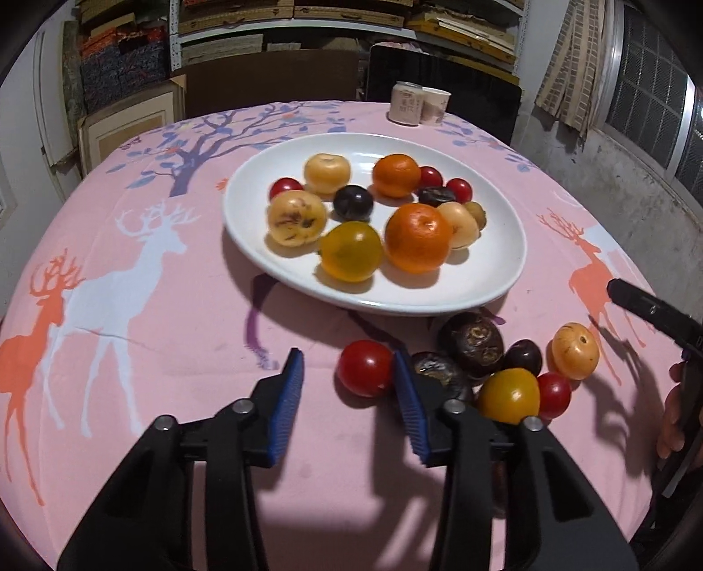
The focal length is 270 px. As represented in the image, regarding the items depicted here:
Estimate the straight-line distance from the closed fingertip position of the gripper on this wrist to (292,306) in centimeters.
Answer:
5.6

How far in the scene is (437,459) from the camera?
0.205 ft

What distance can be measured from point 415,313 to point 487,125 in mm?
1710

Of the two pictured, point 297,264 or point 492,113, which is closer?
point 297,264

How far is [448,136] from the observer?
0.45 metres

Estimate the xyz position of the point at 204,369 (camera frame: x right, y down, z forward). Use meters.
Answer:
(-0.081, 0.045, 0.134)

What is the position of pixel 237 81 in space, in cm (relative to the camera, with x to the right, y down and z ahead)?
(-50.9, -96.2, 89.0)

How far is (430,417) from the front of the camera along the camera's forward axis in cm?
7.4

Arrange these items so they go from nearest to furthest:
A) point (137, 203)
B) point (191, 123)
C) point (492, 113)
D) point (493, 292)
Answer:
point (493, 292) → point (137, 203) → point (191, 123) → point (492, 113)

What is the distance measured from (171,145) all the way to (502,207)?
49.7 cm

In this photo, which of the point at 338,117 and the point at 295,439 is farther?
the point at 338,117

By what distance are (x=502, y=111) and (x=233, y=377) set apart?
6.072 feet

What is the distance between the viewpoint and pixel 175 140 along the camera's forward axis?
35.8 centimetres

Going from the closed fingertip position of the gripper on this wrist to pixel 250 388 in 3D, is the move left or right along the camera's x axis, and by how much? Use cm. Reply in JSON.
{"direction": "left", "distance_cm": 5.2}

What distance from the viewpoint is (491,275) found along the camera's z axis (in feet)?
0.60

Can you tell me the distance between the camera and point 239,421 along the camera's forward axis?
0.07 meters

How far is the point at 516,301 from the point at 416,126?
45.0cm

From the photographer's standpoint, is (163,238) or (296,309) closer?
(296,309)

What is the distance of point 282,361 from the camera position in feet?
0.47

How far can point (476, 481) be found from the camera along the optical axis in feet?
0.15

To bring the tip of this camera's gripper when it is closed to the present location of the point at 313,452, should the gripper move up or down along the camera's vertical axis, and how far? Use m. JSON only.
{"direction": "down", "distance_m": 0.045}

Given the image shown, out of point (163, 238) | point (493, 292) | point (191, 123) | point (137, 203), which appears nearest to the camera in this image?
point (493, 292)

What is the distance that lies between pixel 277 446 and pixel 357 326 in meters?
0.10

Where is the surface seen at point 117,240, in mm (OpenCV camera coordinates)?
(-221, -47, 187)

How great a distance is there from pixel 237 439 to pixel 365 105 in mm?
676

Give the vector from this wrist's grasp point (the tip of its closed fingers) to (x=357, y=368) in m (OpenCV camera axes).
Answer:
(0.005, 0.002, -0.009)

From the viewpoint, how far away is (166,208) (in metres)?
0.22
